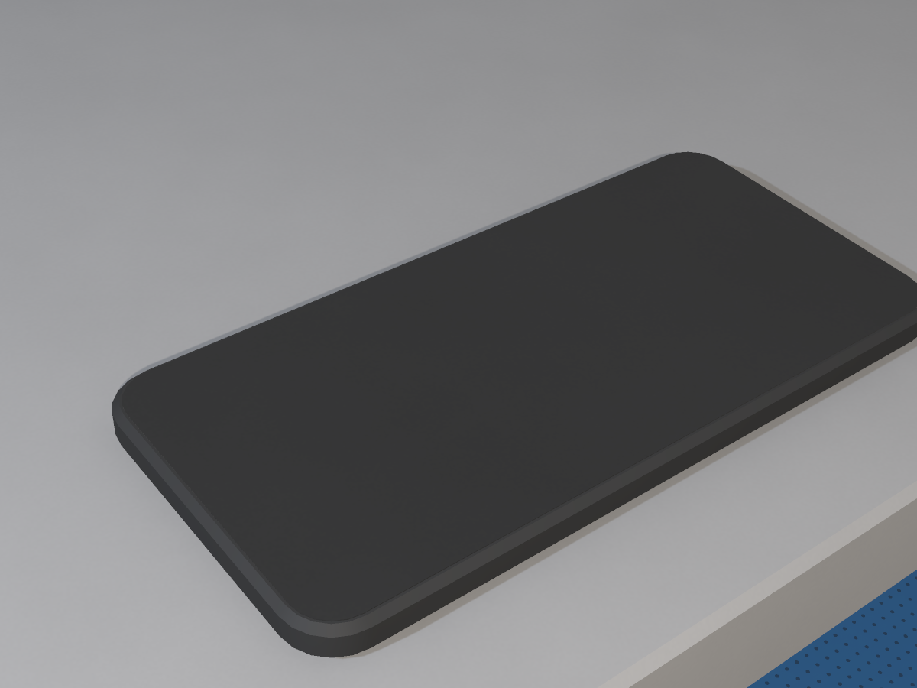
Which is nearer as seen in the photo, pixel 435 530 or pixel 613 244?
pixel 435 530

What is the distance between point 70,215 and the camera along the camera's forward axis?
12.78 inches

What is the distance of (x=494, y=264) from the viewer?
0.991 feet

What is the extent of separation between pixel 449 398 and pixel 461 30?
0.165m

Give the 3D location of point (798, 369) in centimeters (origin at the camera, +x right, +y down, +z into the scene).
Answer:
(6.6, 0.5, 27.9)

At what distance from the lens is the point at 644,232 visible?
12.33 inches

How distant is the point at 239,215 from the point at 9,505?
3.85 inches

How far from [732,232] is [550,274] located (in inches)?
1.75

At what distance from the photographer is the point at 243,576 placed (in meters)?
0.236

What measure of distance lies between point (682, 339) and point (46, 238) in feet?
0.464

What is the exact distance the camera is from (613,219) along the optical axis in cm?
31.7

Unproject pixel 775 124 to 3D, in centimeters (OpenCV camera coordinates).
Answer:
(8.1, -5.6, 36.7)

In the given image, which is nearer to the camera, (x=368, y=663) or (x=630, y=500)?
(x=368, y=663)

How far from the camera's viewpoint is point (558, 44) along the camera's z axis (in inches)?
15.62

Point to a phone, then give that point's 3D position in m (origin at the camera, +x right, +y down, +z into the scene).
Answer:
(502,393), at (0.008, 0.009, 0.270)

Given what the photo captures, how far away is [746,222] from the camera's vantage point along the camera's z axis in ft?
1.041

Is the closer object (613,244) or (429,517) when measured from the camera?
(429,517)

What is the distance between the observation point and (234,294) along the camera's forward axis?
0.998ft
